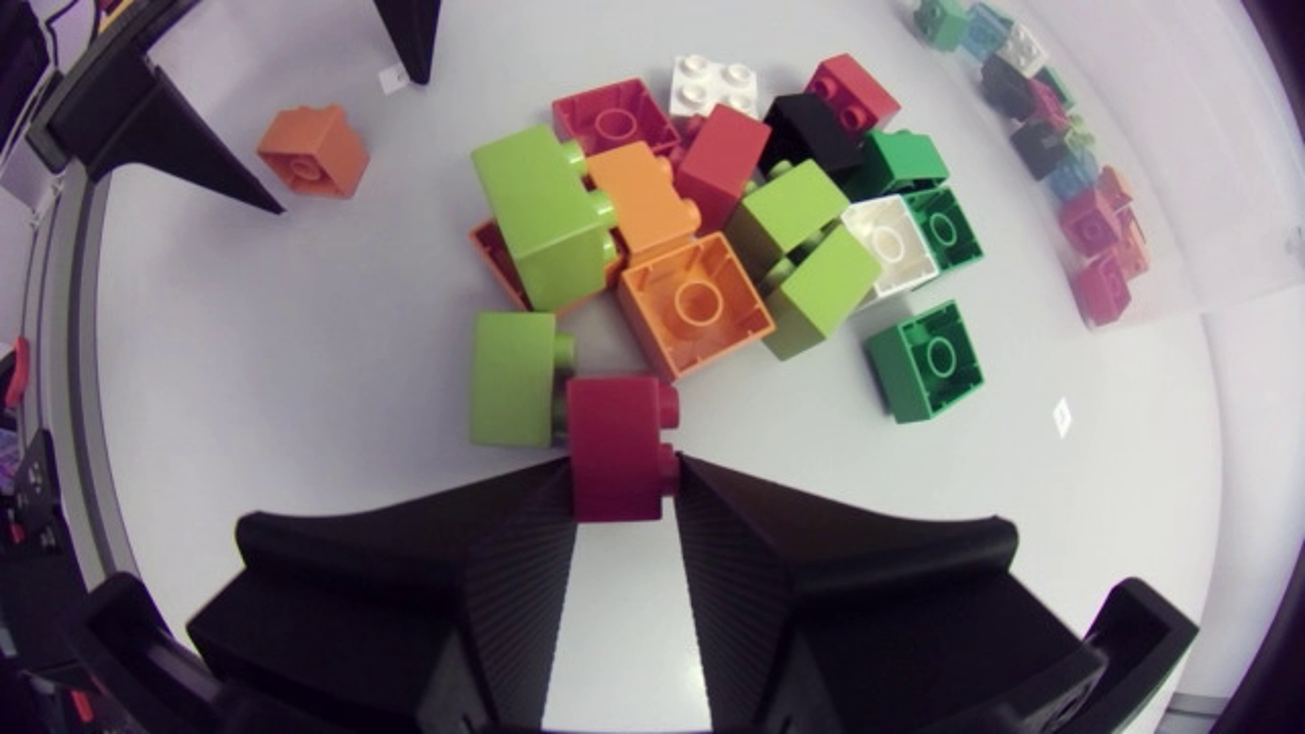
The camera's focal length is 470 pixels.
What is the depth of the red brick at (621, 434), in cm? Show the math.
Real size ≈ 3.1 cm
Endpoints: (621, 376), (621, 520)
Size in the image = 520 − 376 = 144 px
Distance = focal length × real size / size in the image = 470 × 3.1 / 144 = 10.1 cm
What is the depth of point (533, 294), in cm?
10.3
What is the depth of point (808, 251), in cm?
12.4
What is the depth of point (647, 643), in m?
0.119
